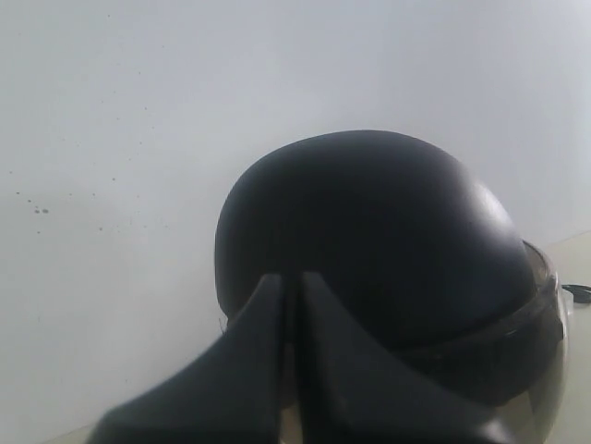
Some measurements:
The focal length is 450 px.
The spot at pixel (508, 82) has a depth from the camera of 94.2 centimeters.
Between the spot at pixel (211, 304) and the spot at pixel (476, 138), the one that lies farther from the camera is the spot at pixel (476, 138).
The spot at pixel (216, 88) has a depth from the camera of 63.0 centimeters.
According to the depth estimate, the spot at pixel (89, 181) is 57.1 centimeters from the camera.
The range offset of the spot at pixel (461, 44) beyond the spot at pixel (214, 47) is 23.5 centimeters.
